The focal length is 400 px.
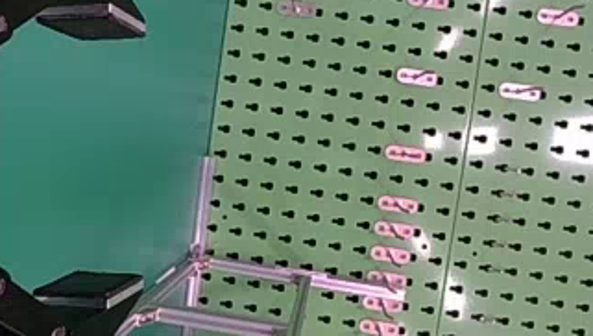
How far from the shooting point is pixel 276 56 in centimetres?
77.1

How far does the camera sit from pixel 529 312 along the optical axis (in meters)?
0.756

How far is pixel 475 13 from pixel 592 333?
2.170 feet

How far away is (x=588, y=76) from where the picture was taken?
714 millimetres

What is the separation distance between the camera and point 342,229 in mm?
782

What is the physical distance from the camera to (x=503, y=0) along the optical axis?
0.720 m

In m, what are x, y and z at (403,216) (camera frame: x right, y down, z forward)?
(0.210, 0.095, 0.768)

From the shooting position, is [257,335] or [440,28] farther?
[440,28]

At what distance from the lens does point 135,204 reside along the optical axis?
1.794ft

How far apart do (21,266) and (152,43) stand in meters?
0.301

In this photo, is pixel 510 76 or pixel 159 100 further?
pixel 510 76

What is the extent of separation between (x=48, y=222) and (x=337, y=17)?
1.940 feet

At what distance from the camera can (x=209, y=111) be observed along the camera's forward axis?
0.771 metres

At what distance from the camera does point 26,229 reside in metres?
0.361

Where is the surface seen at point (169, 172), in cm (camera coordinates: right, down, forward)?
(-19.8, 0.7, 63.8)

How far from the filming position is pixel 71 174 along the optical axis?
1.339 ft

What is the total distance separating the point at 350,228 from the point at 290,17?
0.425m

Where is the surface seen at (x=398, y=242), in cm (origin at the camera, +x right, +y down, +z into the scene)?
(20.0, 14.6, 77.3)

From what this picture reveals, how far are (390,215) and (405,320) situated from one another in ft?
0.695

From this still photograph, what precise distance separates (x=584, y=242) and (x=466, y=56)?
0.428 metres

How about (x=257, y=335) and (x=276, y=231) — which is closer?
(x=257, y=335)
